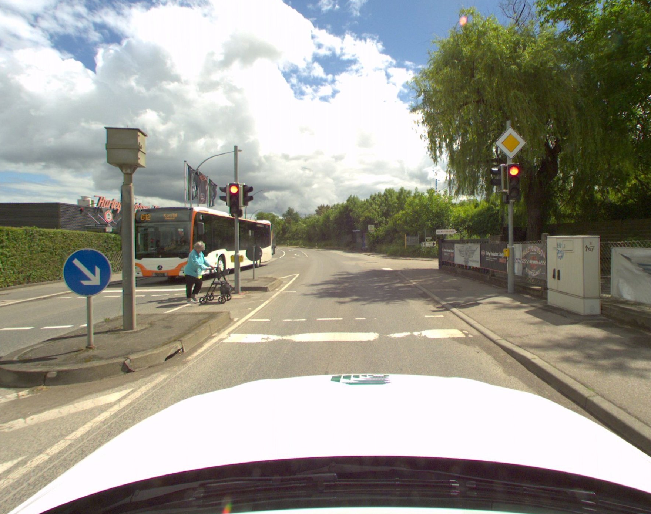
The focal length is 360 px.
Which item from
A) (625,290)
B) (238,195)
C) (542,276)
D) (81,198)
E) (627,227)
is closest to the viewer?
(625,290)

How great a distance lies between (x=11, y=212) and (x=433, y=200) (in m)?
33.1

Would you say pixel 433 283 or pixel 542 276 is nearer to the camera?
pixel 542 276

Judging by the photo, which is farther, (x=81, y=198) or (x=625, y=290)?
(x=81, y=198)

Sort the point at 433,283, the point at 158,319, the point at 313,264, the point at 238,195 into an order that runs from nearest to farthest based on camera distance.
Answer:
the point at 158,319 < the point at 238,195 < the point at 433,283 < the point at 313,264

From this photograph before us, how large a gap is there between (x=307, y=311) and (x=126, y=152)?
438 centimetres

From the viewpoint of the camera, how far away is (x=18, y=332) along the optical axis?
22.7 feet

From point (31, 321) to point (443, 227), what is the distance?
32615 mm

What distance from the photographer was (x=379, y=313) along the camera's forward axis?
7.38 m

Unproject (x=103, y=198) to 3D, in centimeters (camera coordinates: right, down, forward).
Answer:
(-1771, -477, 3043)

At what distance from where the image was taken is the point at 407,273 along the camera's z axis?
15.0 metres

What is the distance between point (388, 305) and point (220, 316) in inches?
141

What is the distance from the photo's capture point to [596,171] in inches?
565

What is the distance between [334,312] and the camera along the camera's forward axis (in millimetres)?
7568

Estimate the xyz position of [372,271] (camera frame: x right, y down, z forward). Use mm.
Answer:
(2328, 673, 16953)

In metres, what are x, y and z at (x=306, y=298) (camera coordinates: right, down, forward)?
(-0.43, 1.07, 9.59)

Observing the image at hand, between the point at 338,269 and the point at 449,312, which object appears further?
the point at 338,269

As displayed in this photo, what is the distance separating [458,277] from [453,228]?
1000 inches

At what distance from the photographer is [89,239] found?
54.5 ft

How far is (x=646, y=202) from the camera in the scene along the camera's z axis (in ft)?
52.7

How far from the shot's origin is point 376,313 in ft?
24.5

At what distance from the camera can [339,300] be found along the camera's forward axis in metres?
9.12

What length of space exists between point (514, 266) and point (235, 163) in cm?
831
